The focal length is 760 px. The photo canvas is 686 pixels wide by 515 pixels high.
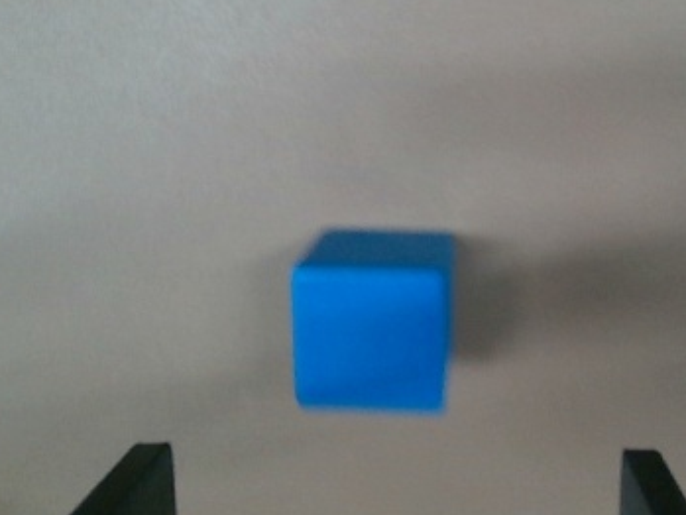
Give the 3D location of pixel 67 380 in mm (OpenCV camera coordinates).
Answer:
(-112, 50, 338)

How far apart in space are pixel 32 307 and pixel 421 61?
18.7 centimetres

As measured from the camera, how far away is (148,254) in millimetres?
314

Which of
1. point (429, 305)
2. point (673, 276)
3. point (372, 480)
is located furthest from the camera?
point (372, 480)

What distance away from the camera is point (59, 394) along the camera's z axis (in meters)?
0.340

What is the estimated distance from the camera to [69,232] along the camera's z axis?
1.043 ft

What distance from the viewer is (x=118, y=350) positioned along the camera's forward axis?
12.96 inches

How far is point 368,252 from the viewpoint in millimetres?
265

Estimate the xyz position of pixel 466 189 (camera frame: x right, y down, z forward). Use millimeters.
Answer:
(47, -25, 282)

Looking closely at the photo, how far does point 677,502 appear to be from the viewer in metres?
0.123

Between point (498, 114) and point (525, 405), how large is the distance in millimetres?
117

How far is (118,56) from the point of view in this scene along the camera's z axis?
0.961ft

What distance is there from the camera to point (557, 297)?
287 millimetres

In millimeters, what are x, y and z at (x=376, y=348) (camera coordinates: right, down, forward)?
(12, 30, 254)

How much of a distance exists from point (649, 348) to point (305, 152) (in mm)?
153

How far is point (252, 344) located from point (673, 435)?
172mm

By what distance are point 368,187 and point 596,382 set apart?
0.118 m

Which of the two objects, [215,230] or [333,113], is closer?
[333,113]

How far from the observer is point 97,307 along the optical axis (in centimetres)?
32.5

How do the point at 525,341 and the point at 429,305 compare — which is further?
the point at 525,341

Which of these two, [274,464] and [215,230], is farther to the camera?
[274,464]

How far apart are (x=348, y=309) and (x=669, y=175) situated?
0.416 ft

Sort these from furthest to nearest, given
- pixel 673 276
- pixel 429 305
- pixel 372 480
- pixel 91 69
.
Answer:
pixel 372 480
pixel 91 69
pixel 673 276
pixel 429 305
